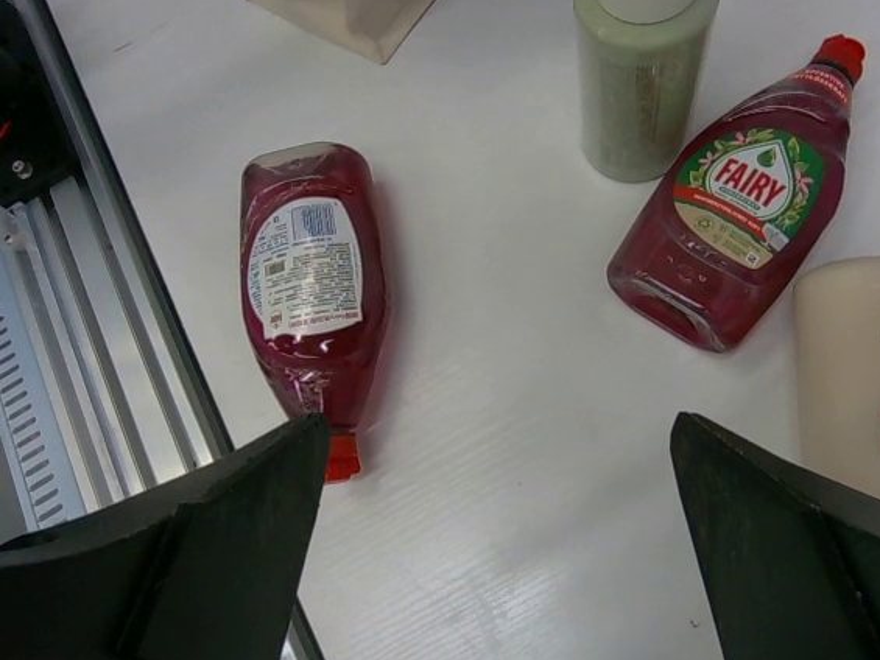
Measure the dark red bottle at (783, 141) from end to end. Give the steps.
Actual size ≈ 20.8 cm
Endpoints: (663, 326), (852, 38)
Size in the image = √((852 - 663)² + (326 - 38)²) = 344 px
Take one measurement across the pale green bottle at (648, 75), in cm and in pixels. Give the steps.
Actual size ≈ 5.9 cm
Endpoints: (581, 75), (698, 75)
Size in the image = 698 - 581 = 117 px
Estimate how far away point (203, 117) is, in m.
0.459
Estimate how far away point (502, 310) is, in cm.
38.1
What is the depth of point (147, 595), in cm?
7.5
